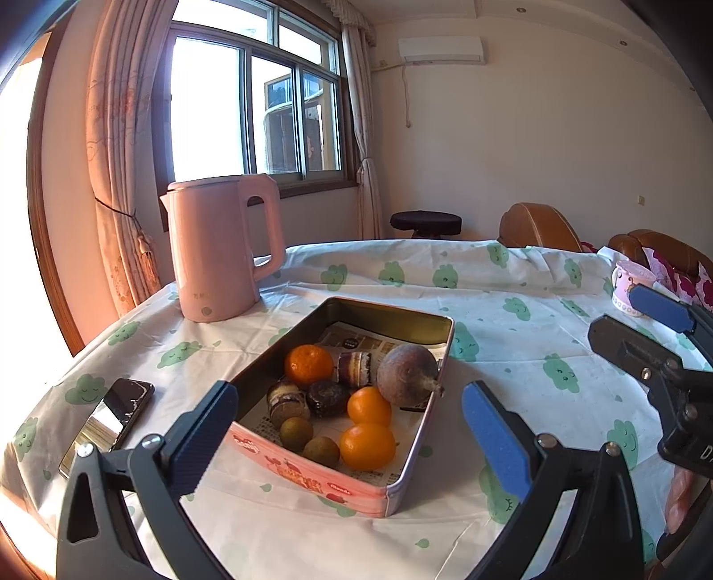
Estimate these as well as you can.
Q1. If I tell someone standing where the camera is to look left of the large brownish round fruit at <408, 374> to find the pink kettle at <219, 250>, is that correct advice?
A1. Yes.

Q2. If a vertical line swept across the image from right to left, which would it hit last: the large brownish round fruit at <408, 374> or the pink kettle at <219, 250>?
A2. The pink kettle.

